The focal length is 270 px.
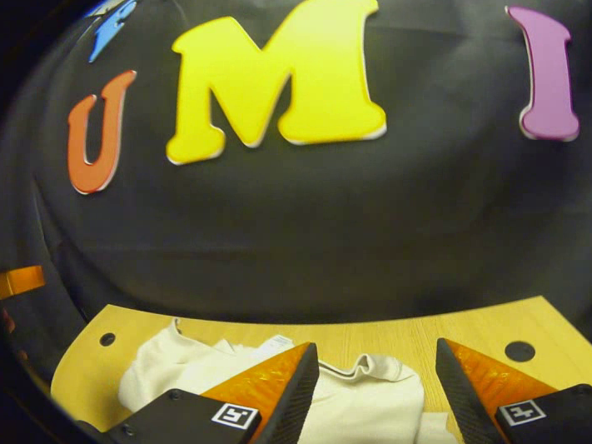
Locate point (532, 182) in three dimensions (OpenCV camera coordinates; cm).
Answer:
(37.4, -8.3, 30.4)

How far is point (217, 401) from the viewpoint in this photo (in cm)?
7.5

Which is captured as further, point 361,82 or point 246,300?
point 246,300

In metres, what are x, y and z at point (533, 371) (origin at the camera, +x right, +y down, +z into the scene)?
(0.307, 0.245, 0.203)

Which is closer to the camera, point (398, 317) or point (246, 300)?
point (398, 317)

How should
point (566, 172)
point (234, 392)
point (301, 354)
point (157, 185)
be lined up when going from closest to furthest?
1. point (234, 392)
2. point (301, 354)
3. point (566, 172)
4. point (157, 185)

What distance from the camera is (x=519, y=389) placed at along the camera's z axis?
53 mm

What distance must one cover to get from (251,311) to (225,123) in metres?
0.393

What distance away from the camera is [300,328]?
463 mm

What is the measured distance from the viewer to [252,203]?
0.433 m

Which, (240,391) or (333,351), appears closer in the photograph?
(240,391)

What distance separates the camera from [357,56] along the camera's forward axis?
32.0cm

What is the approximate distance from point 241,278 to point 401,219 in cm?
31.2

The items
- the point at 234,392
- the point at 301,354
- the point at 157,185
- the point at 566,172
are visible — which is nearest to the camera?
the point at 234,392

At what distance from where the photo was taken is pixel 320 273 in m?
0.444

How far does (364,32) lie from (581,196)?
507 mm

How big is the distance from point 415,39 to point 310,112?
0.212 meters

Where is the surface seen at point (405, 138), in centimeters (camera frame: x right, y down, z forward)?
(14.8, -13.8, 34.3)

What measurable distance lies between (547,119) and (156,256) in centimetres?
81.2

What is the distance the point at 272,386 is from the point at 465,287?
43.4 centimetres

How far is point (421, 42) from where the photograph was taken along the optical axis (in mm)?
288

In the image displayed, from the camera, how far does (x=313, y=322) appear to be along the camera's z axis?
485 mm

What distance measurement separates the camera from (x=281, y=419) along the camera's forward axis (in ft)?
0.231
